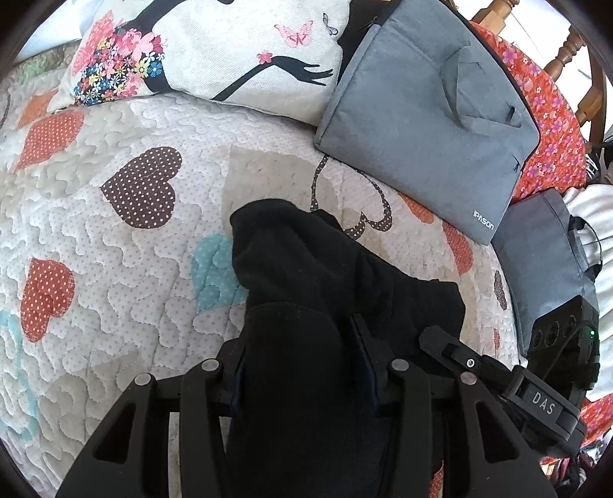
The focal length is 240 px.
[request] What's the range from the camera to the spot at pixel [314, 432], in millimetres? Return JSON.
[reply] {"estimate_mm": 75}
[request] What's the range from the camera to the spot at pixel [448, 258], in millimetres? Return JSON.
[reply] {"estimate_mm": 284}
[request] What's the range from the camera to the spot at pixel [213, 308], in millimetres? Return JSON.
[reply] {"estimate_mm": 145}
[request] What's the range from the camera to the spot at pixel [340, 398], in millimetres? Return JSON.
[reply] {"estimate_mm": 89}
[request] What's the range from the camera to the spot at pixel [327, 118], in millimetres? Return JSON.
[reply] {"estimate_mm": 229}
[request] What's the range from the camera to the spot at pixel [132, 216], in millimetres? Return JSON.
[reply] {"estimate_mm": 141}
